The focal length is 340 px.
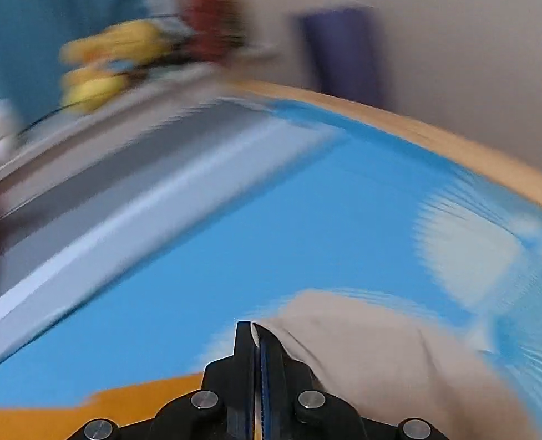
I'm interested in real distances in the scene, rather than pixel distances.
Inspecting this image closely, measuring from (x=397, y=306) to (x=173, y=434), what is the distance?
0.991 ft

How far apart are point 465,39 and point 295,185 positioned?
1.959ft

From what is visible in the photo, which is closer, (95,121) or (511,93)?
(511,93)

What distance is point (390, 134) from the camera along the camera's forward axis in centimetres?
52.8

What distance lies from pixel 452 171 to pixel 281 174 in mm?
280

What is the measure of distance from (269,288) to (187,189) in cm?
28.3

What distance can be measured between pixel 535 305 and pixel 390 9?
0.835 m

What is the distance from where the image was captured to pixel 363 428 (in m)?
0.066

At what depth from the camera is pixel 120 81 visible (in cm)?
90.7

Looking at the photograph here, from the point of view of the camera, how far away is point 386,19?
803 mm

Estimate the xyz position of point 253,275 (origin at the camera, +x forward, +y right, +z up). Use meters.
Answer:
(0.409, -0.021, -0.067)

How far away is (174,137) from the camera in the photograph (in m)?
0.878

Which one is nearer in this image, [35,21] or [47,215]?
[47,215]

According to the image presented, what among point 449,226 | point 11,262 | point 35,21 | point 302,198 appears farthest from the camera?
point 35,21

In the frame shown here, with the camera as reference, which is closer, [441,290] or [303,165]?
[441,290]

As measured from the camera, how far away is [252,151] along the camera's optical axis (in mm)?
636

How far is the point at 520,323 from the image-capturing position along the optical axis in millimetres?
259

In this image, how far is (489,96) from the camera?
27.00 inches

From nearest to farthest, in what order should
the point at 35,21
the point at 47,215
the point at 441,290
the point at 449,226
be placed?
the point at 441,290, the point at 449,226, the point at 47,215, the point at 35,21

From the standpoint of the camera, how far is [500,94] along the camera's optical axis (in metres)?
0.653

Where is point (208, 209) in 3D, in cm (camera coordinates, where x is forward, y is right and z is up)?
(52.5, -9.6, 1.6)

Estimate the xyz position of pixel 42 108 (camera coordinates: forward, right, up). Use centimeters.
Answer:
(129.9, -107.3, 55.4)

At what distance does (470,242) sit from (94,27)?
169.9 centimetres
